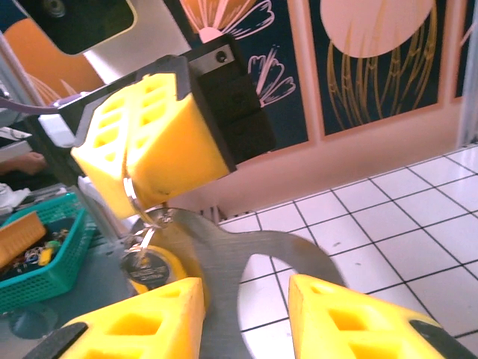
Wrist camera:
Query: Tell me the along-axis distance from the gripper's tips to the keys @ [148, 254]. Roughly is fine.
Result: 1 cm
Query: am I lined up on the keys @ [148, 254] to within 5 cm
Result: Yes
